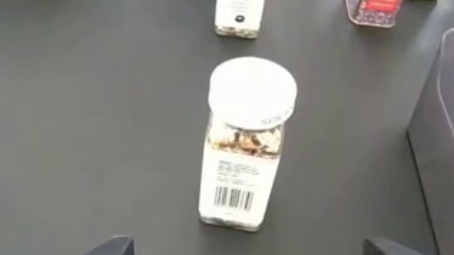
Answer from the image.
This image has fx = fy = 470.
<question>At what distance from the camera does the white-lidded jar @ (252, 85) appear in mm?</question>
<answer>approximately 242 mm</answer>
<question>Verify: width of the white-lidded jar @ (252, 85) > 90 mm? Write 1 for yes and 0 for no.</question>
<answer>0</answer>
